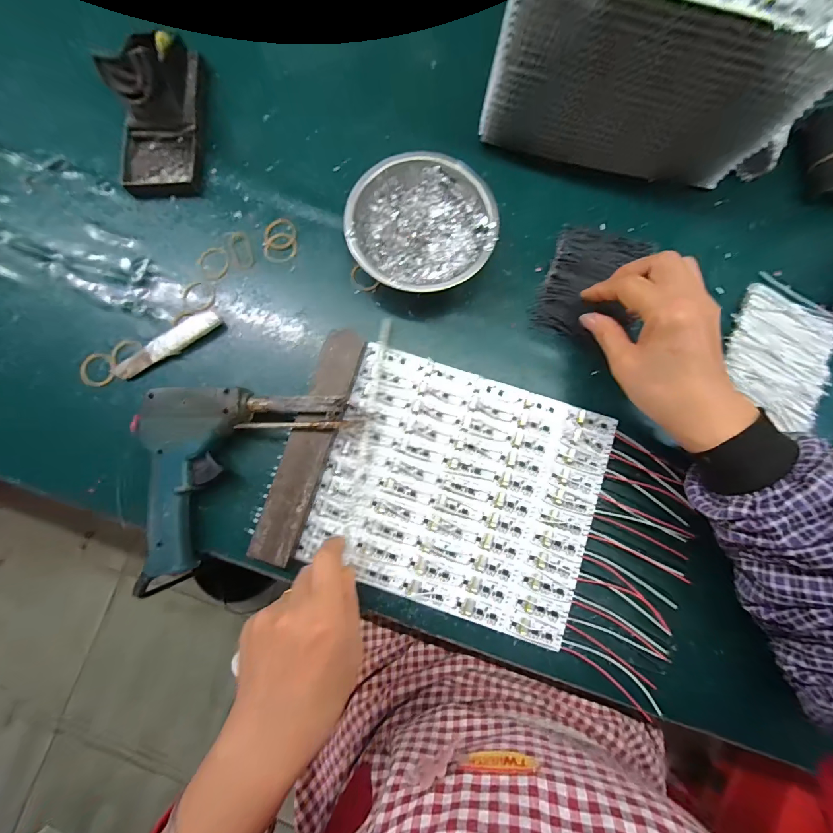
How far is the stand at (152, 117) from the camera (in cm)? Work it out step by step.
Endpoints: (141, 33), (178, 196)
True size ~ 15.1 cm
Size in the image = sqrt((178 - 141)**2 + (196 - 33)**2) = 167 px
Focal length ~ 380 px
Depth = focal length * true size / size in the image = 380 * 15.1 / 167 = 34.4 cm
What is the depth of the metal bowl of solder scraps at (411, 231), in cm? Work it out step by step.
Endpoints: (342, 220), (499, 220)
True size ~ 14.1 cm
Size in the image = 499 - 342 = 157 px
Depth = focal length * true size / size in the image = 380 * 14.1 / 157 = 34.1 cm
